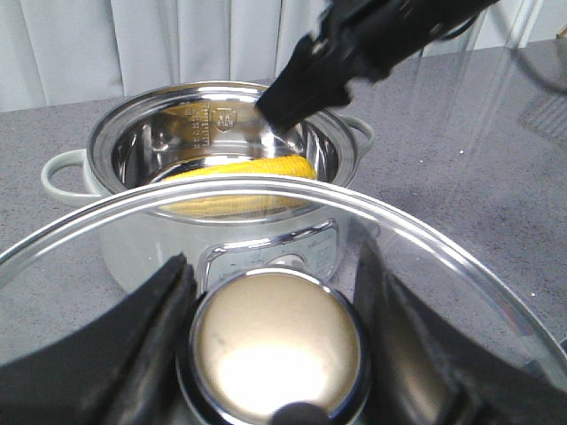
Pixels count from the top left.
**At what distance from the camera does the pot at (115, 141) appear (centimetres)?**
38.7

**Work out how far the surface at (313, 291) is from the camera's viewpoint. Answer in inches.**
4.2

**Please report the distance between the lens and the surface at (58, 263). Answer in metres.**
0.430

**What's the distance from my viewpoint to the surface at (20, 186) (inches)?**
20.6

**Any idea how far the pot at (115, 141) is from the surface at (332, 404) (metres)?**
0.351

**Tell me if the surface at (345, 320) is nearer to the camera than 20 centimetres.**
Yes.

